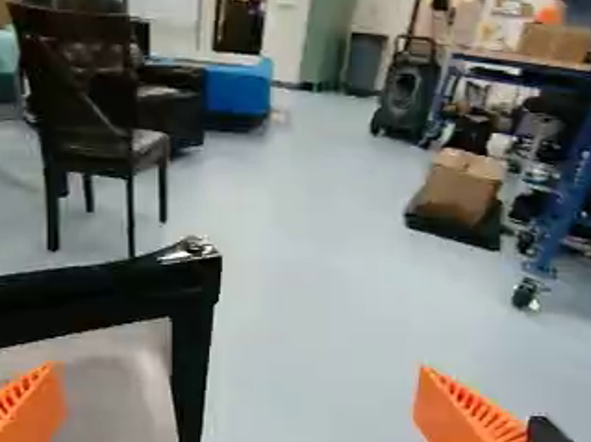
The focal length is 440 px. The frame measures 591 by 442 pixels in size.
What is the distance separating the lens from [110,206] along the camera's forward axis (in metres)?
2.221

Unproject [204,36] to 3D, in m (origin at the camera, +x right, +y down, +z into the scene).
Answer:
(-1.484, -2.956, 7.427)

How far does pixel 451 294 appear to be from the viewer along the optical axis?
1954mm

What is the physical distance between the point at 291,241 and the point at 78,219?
1.032m

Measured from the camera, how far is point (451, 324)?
5.681 ft

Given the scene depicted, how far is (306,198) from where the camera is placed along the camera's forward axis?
277.5 cm

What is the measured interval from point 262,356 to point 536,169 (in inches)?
92.32

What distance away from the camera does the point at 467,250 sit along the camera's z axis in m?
2.444

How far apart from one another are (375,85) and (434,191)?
495.9 cm

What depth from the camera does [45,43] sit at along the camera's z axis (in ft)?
4.842

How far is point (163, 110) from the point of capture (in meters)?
2.802

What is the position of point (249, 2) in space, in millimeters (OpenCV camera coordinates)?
(-722, -3254, 7061)

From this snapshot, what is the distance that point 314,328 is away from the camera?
1550 mm

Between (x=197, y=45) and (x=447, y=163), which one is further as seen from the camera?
(x=197, y=45)

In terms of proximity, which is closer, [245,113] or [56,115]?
[56,115]

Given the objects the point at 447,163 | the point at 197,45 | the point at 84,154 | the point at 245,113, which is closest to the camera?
the point at 84,154

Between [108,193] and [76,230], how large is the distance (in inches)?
19.31

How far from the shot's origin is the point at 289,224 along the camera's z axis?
236.0cm

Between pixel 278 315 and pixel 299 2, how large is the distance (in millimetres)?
6089

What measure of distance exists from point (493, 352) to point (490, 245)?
102.6cm

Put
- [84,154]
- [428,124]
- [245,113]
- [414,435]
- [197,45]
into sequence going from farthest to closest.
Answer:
[197,45], [428,124], [245,113], [84,154], [414,435]

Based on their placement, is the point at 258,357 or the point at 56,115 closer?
the point at 258,357

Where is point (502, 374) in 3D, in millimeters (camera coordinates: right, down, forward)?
(689, 518, 1495)
